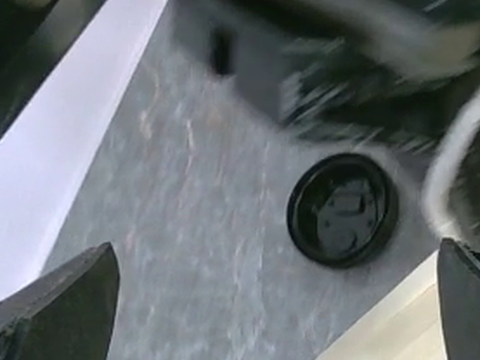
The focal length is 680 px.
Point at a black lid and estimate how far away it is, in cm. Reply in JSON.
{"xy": [340, 215], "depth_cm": 53.4}
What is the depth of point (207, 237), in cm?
60.7
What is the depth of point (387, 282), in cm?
50.7
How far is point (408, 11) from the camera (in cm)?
8.7
